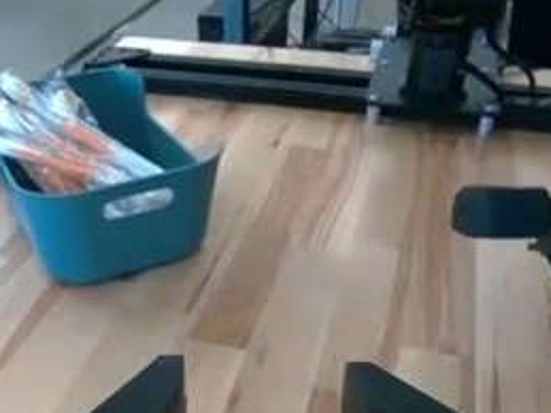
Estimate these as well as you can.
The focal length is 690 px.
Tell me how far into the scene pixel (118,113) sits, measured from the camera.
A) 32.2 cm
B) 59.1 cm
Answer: B
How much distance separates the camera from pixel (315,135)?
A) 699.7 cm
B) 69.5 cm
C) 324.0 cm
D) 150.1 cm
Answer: B
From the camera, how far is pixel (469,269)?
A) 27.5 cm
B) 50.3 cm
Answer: B
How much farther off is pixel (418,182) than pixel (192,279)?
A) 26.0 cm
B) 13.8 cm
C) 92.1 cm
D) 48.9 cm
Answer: B
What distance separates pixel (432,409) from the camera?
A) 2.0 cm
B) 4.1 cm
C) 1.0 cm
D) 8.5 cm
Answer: D
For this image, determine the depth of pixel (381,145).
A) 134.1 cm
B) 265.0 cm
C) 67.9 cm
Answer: C
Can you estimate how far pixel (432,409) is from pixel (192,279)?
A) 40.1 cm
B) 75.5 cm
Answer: A
